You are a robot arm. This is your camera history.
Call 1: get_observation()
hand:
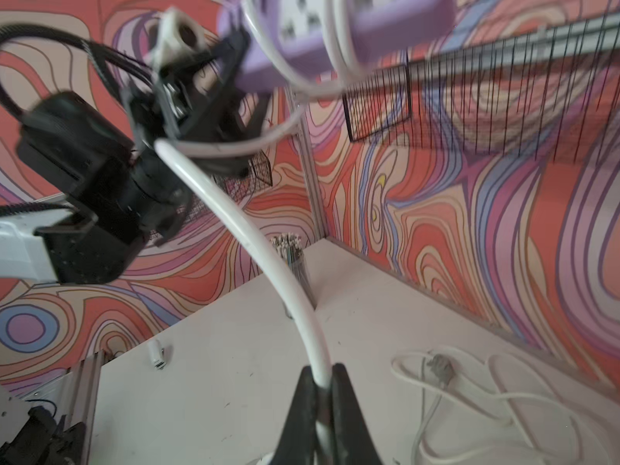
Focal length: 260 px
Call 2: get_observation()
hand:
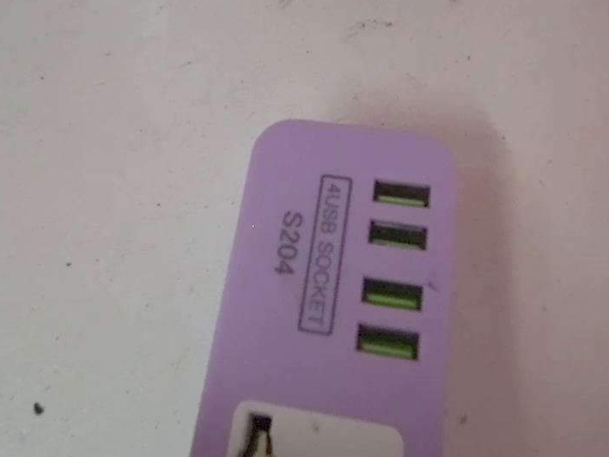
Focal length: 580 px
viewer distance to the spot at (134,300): 16 cm.
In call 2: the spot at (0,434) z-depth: 15 cm.
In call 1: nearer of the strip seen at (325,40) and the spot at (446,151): The strip seen at (325,40).
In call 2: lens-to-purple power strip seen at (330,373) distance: 12 cm.
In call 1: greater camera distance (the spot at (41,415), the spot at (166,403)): The spot at (166,403).
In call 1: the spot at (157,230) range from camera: 29 cm.
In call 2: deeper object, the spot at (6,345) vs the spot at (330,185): The spot at (6,345).
